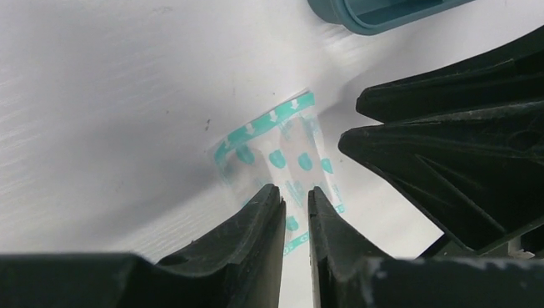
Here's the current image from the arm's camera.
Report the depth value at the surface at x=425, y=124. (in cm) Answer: 14.2
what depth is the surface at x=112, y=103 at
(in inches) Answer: 5.7
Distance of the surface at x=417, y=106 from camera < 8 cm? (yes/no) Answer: No.
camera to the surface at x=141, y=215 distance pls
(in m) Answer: 0.166
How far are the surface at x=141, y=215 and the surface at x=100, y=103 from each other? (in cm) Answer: 5.2
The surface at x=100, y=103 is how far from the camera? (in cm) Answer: 14.4
